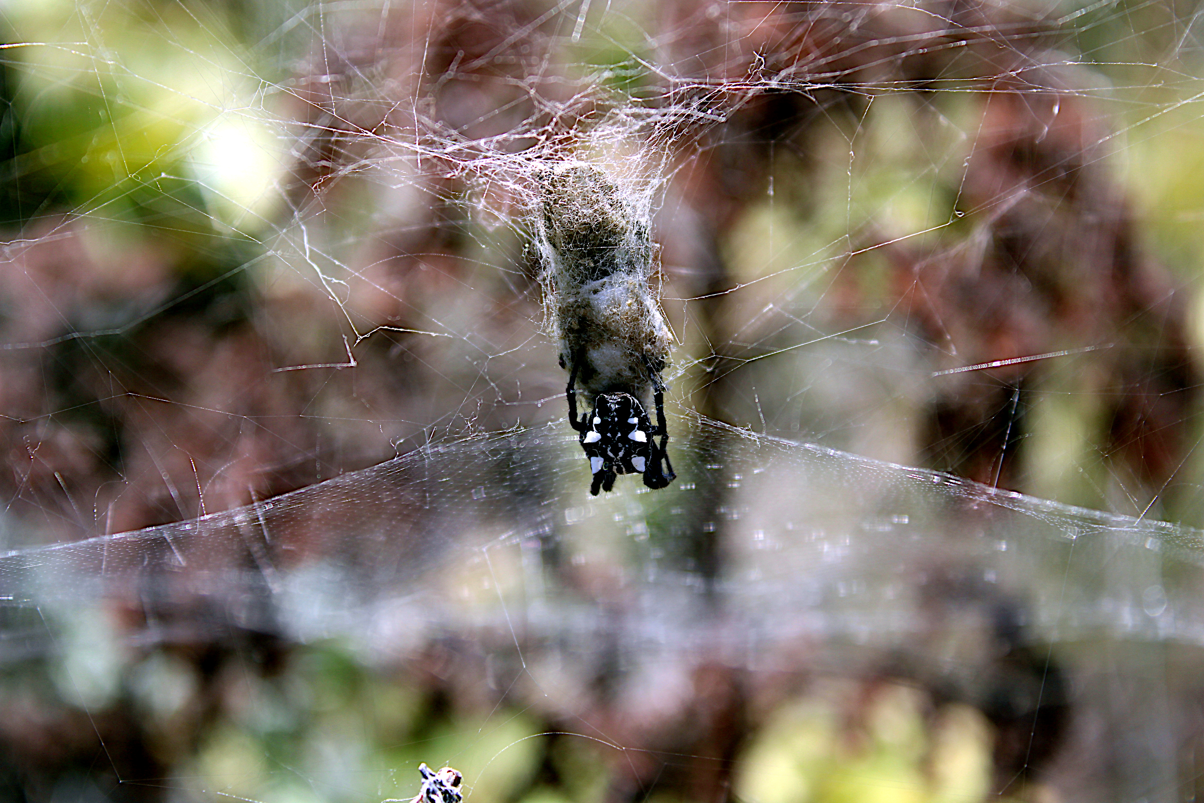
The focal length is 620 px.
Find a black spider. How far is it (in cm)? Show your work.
Location: (622, 435)
Endpoints: (573, 360), (656, 486)
Span in pixels = √((656 − 573)² + (486 − 360)²) = 151 px
Real span ≈ 1.7 cm
Depth = focal length × real span ÷ span in pixels = 620 × 1.7 ÷ 151 = 7.0 cm
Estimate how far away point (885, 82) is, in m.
0.08
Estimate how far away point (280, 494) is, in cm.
8.4
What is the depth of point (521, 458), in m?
0.08
